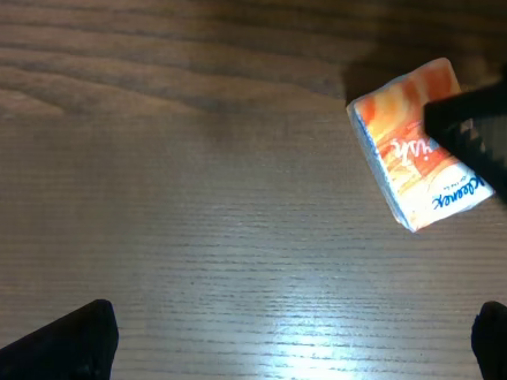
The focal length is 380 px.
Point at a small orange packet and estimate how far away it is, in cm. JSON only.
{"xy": [431, 187], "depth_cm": 18.3}
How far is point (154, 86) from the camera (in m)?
0.203
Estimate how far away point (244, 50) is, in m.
0.202
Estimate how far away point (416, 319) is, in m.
0.226
